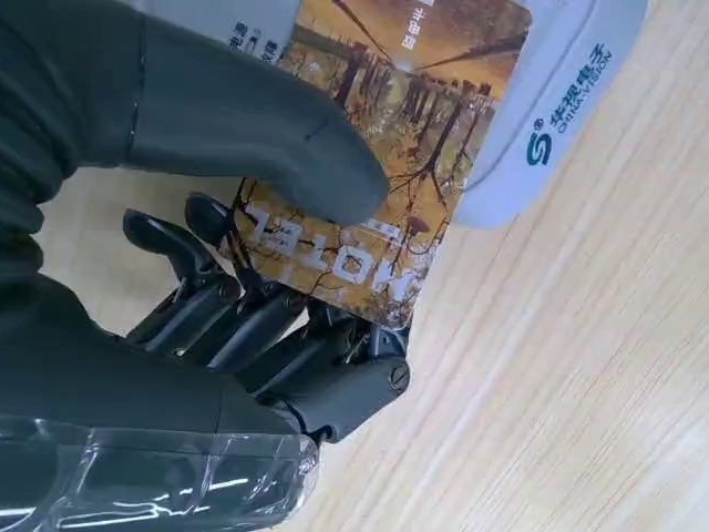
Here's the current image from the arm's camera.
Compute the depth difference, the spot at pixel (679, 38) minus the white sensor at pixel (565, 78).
About 0.025 m

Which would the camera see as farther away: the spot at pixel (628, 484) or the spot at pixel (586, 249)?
The spot at pixel (628, 484)

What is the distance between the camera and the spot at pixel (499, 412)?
About 0.197 m

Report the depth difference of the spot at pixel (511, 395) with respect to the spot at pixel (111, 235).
About 0.032 m

